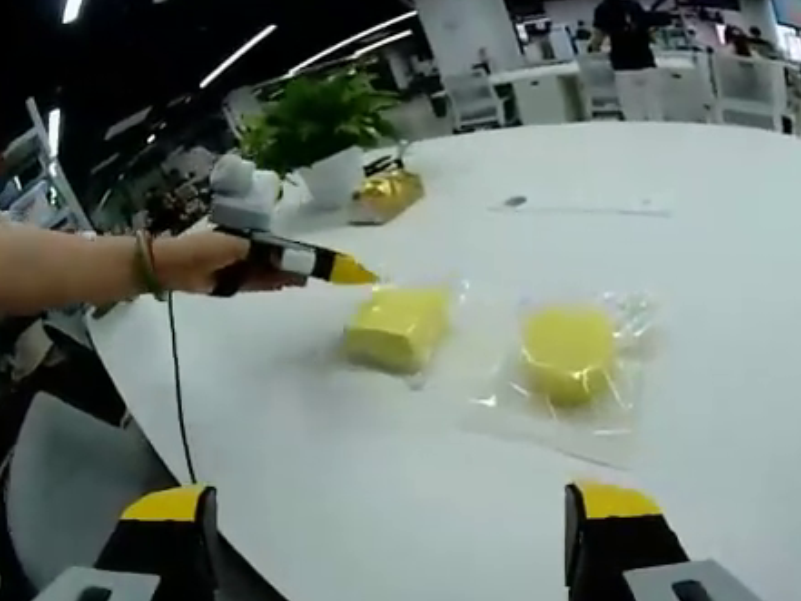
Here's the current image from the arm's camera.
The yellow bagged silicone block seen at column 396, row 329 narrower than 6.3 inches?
Yes
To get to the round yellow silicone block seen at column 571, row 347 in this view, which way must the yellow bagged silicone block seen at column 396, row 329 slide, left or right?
Right
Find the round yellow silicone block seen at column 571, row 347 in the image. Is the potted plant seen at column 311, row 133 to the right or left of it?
Left
